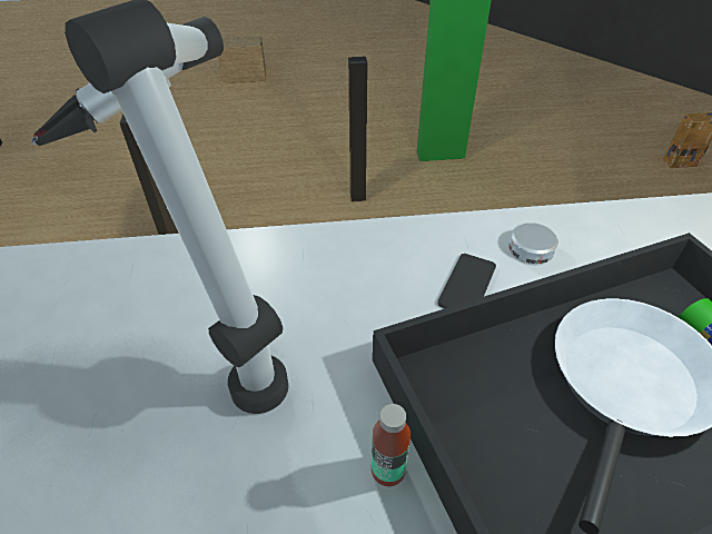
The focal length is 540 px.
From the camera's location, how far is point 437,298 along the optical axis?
3.064 feet

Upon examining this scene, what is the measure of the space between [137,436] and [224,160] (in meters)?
2.145

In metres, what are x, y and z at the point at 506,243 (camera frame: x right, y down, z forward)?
(0.291, -0.046, 1.034)

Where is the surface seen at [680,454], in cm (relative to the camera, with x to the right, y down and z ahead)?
(44.1, 25.5, 72.9)

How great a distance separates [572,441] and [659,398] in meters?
0.157

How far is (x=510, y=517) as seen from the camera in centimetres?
67.1

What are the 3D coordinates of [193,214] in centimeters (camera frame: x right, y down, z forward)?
(-17.6, -5.7, 58.1)

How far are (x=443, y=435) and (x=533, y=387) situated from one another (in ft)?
0.535

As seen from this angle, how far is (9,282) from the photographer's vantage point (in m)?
0.965

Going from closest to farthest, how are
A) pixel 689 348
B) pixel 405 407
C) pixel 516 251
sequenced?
1. pixel 405 407
2. pixel 689 348
3. pixel 516 251

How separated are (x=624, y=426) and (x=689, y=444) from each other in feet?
0.360

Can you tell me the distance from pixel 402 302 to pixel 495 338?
16.8 cm

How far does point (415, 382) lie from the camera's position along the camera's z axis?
2.662 ft

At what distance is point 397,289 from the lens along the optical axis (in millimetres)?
949

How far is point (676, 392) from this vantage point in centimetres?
79.3

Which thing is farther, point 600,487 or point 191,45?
point 191,45

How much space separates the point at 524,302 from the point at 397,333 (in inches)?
8.97

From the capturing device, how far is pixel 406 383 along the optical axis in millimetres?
726

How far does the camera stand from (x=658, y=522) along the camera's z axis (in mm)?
667

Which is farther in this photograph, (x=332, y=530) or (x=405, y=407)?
(x=405, y=407)

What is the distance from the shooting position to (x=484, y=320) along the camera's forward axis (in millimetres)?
863

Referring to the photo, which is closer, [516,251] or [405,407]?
[405,407]

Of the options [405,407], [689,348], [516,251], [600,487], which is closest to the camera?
[600,487]
